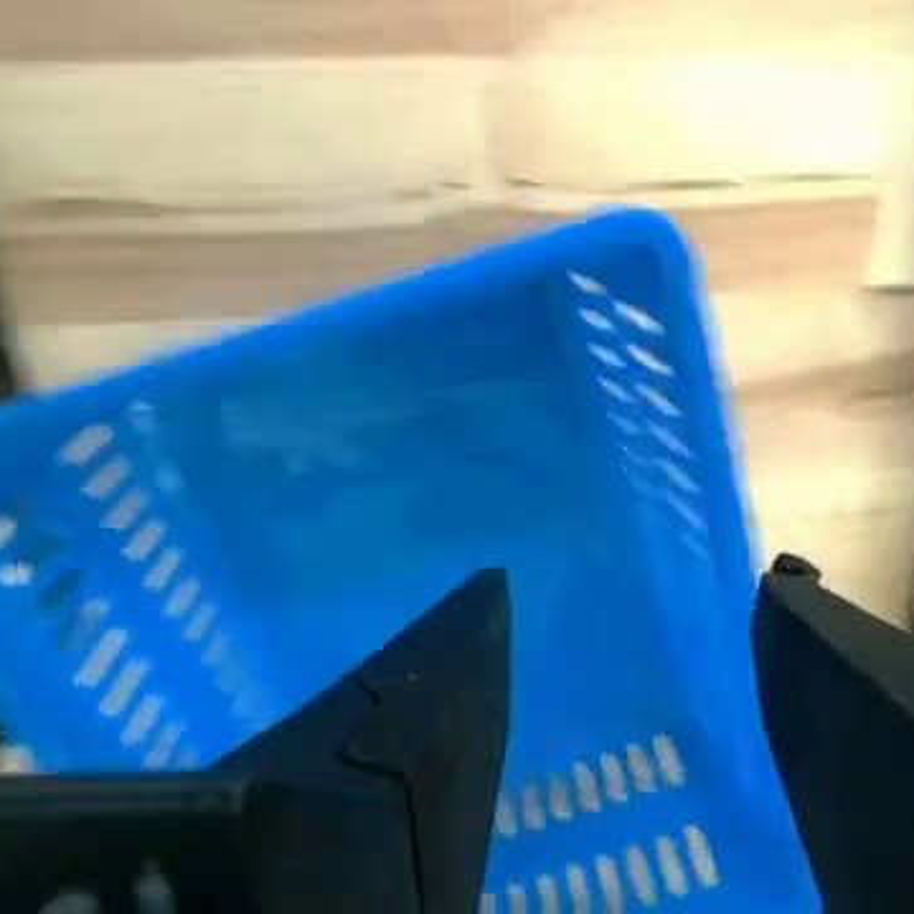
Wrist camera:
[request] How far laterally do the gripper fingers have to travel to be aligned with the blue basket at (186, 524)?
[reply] Left 8.9 cm
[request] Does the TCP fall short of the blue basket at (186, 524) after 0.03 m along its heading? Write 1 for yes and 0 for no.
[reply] 1
